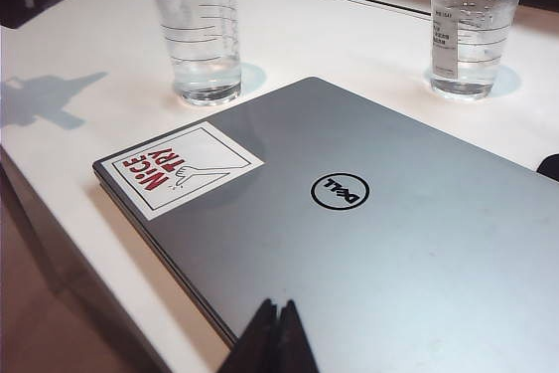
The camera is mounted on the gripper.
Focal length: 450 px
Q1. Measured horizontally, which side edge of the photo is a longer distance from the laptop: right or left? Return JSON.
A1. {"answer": "left"}

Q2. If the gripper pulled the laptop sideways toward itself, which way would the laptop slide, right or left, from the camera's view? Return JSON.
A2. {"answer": "left"}

